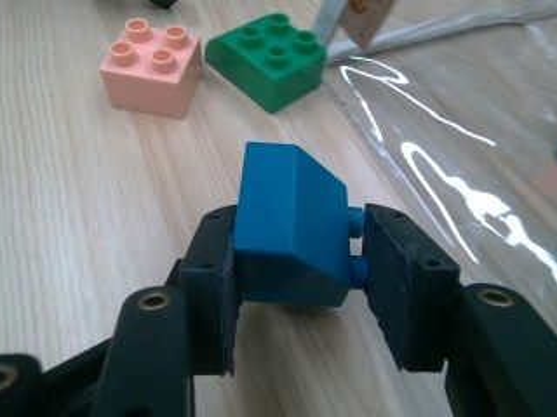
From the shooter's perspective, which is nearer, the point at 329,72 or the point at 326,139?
the point at 326,139

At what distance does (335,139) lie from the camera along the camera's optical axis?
6.27 inches

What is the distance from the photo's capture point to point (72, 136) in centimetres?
14.7

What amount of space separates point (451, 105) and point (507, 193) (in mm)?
51

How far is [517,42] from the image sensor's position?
21.1cm

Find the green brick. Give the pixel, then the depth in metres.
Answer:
(268, 56), 0.150 metres

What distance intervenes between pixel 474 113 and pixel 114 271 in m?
0.17

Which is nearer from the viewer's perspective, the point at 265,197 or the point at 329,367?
the point at 265,197

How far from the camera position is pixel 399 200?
14.6 cm

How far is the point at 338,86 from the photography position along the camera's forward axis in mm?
177

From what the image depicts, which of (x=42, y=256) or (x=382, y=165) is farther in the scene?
(x=382, y=165)

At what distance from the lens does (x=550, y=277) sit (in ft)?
0.44

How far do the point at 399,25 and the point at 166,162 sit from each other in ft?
0.51

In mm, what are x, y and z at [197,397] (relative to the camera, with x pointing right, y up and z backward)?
(-22, -52, -104)

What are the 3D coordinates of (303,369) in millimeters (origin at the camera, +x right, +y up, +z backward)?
(7, -47, -110)

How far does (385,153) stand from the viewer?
158 millimetres

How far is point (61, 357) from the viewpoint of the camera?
106 millimetres

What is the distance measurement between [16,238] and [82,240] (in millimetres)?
21

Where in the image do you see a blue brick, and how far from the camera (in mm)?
[286, 200], 82 mm
